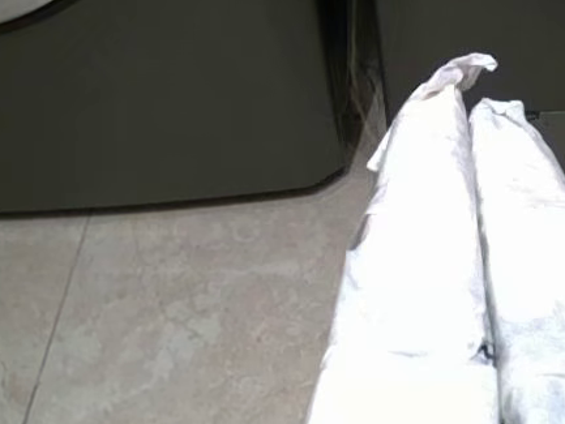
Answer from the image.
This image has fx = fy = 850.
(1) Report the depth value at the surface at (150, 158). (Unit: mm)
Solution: around 945 millimetres
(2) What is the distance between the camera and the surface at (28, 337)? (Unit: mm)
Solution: around 973 millimetres
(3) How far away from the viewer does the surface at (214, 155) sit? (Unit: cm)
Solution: around 94.2 centimetres
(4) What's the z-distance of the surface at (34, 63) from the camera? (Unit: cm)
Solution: around 82.7 centimetres
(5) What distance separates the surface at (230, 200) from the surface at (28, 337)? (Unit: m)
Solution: around 0.267 metres
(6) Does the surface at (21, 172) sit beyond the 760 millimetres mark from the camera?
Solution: yep
